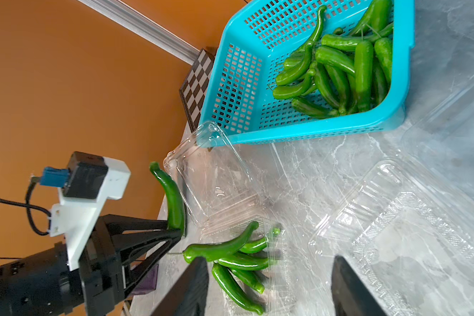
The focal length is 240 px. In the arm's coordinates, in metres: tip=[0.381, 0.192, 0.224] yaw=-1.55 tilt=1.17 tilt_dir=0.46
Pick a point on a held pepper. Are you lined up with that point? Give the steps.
Held pepper: at (172, 197)
Where the gripper would land, going straight down: (431, 277)
Gap right in the picture ≈ -0.218 m
Gap up in the picture ≈ 0.080 m
Picture right, in the arm's axes = (cos(yaw), sin(yaw)) = (cos(-1.55), sin(-1.55)) = (0.021, -1.000)
Picture up, in the arm's axes = (-sin(yaw), cos(yaw)) = (1.000, 0.021)
Move = gap right × picture right + gap up × picture up = -0.218 × (0.021, -1.000) + 0.080 × (1.000, 0.021) = (0.075, 0.220) m
New position = tip + move = (0.381, 0.192) + (0.075, 0.220) = (0.456, 0.412) m
Distance to move = √(0.075² + 0.220²) = 0.232 m
Lined up (within 0.02 m)? 0.232 ≥ 0.02, so no
